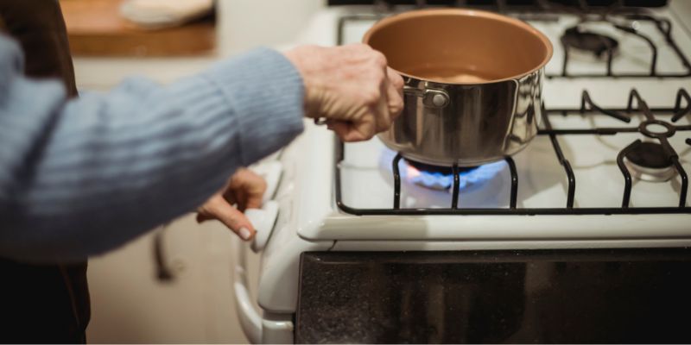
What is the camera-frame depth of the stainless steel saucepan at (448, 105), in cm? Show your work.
Opposite edges: (364, 42), (551, 42)
Physical span parallel to the image plane ≈ 19.0 cm
Apparent span = 551 − 364 = 187 px
Focal length ≈ 710 px
Depth = focal length × physical span / apparent span = 710 × 19.0 / 187 = 72.1 cm
